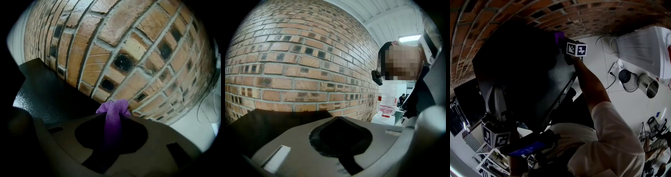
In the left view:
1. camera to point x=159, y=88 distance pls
12.7 cm
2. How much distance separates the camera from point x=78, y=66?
13.0 cm
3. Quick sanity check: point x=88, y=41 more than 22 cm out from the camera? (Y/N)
N
